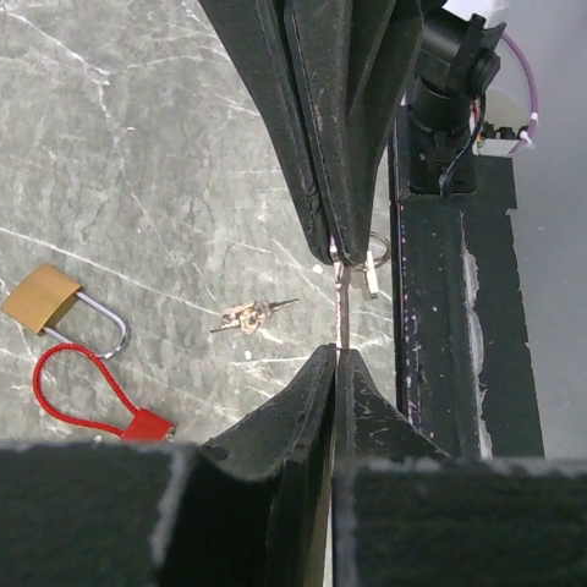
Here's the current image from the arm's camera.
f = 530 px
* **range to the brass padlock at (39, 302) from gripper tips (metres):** 0.430
